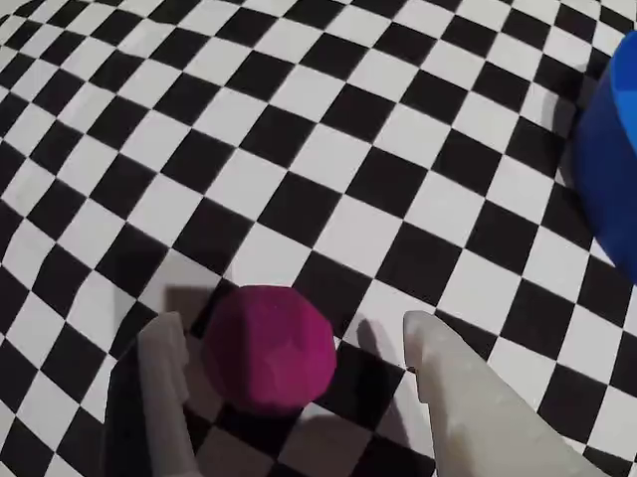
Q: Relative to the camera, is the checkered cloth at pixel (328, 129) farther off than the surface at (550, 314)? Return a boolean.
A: true
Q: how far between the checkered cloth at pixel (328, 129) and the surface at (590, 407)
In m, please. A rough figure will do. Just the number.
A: 0.12
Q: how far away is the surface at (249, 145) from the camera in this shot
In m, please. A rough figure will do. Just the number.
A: 0.18
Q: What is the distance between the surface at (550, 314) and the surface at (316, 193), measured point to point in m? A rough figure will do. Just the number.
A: 0.08
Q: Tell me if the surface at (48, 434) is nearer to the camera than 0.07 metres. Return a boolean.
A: false
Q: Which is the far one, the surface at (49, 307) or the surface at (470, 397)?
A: surface at (49, 307)
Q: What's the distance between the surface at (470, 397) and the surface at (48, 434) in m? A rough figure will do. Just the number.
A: 0.13
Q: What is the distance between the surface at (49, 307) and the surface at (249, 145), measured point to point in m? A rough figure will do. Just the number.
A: 0.09
